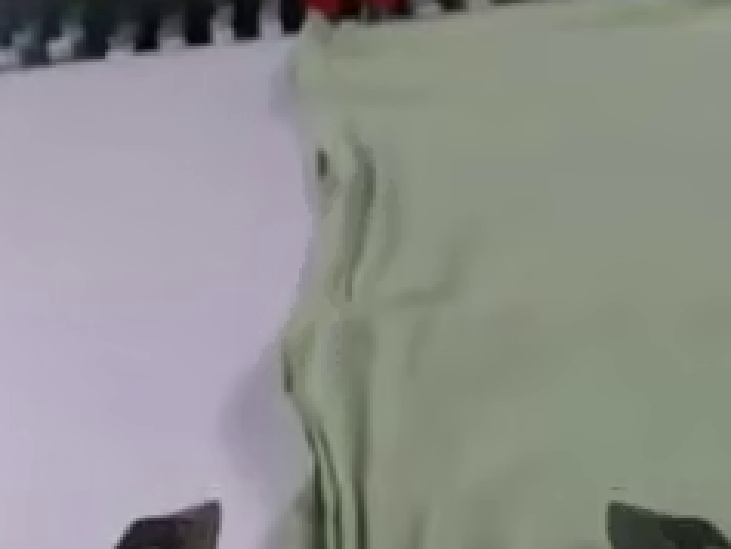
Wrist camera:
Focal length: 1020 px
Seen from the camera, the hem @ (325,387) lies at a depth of 30.5 centimetres.
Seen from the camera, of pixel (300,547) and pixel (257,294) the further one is pixel (257,294).
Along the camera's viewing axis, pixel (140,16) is 152.2 centimetres out.
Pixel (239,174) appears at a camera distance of 46.1 centimetres.
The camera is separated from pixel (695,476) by 27.1 centimetres.
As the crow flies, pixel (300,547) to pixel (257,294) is 12.9 centimetres.
